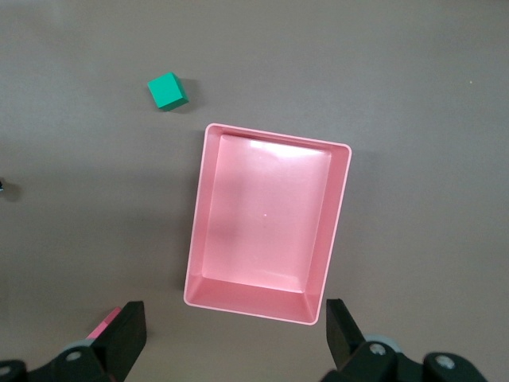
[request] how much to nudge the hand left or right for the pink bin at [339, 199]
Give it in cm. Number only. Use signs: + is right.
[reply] 15
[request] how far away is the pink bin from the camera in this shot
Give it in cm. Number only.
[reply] 52
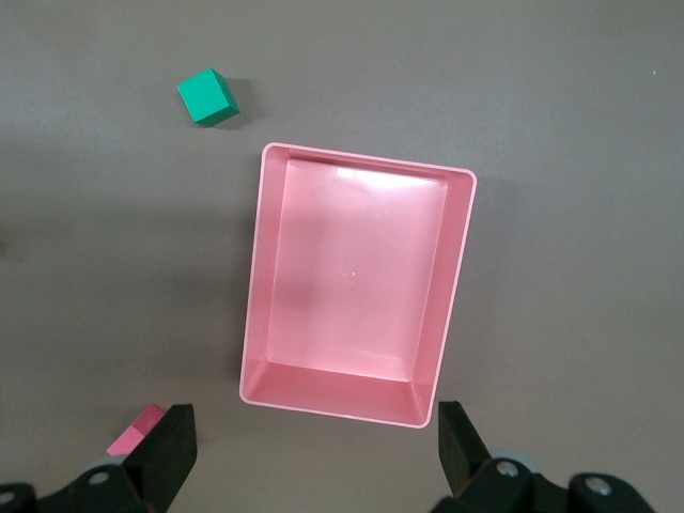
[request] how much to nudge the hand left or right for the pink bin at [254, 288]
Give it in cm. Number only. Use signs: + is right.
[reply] -10
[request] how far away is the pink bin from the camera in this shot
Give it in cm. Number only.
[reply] 51
